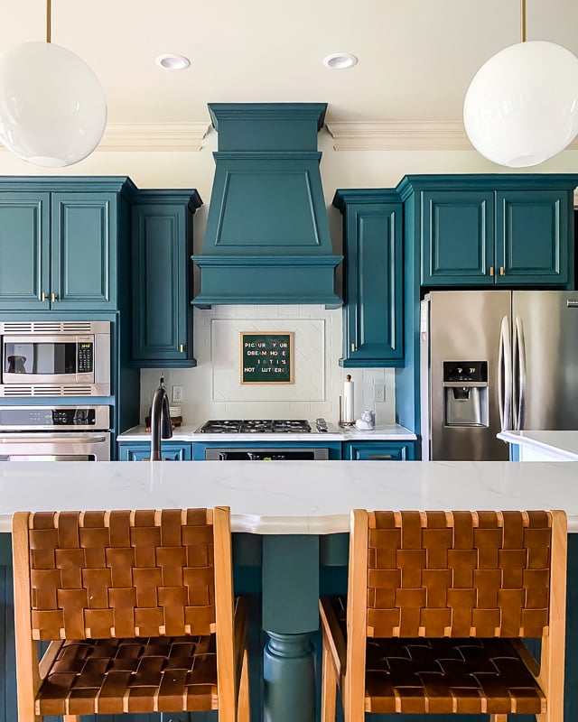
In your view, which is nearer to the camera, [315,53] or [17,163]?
[315,53]

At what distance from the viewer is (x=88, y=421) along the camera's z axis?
3393 millimetres

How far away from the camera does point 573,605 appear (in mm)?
1443

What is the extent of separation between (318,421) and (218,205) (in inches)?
61.3

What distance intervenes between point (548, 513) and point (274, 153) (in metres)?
3.12

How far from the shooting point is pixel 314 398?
401 cm

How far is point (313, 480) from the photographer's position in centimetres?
154

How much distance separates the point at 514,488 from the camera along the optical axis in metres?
1.43

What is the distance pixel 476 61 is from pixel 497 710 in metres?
3.14

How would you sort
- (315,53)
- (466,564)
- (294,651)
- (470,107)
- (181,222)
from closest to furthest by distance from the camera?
(466,564)
(294,651)
(470,107)
(315,53)
(181,222)

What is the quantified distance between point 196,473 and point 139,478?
0.54 ft

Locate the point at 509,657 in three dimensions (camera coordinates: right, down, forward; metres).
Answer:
(0.47, 0.63, 1.19)

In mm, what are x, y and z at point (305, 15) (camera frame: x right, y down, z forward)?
(78, -1614, 2641)

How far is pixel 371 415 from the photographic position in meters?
3.67

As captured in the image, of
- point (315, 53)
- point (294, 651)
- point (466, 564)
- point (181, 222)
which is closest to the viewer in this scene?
point (466, 564)

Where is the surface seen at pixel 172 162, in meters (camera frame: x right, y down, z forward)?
(-0.82, -1.40, 3.99)

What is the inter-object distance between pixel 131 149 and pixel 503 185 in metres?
2.50

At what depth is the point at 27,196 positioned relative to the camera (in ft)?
11.3

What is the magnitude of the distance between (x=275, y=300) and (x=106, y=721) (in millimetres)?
2463

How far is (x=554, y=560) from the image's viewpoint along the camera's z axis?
3.42 feet

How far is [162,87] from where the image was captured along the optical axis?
3369mm

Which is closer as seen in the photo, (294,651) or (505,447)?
(294,651)

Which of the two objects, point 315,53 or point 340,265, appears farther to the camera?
point 340,265
